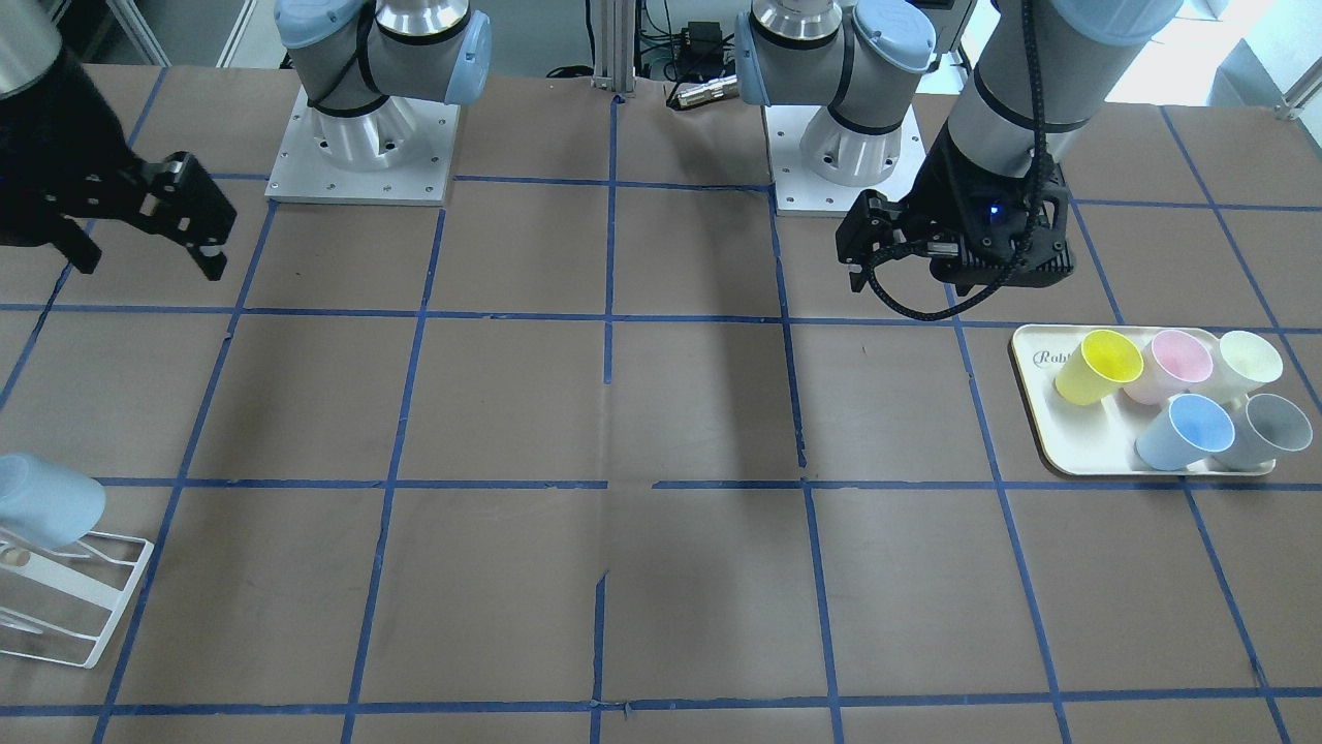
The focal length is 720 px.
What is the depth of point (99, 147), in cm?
41.7
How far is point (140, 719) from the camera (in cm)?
71.0
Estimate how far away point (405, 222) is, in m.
1.039
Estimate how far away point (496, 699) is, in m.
0.732
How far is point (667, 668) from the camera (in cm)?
75.5
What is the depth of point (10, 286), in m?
0.948
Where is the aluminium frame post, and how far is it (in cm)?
(614, 55), 113.7 cm
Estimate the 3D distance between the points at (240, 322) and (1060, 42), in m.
0.954
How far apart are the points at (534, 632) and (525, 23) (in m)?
2.126
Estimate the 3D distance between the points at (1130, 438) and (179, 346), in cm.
121.1
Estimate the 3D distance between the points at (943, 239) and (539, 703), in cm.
58.5
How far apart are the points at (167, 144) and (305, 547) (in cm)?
70.9
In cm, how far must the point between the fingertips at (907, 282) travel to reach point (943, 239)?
8.9
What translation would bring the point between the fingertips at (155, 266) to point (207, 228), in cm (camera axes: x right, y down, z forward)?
7.2, -1.6, -5.4
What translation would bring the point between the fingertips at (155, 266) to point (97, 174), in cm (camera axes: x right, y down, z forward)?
3.0, -4.1, -9.1
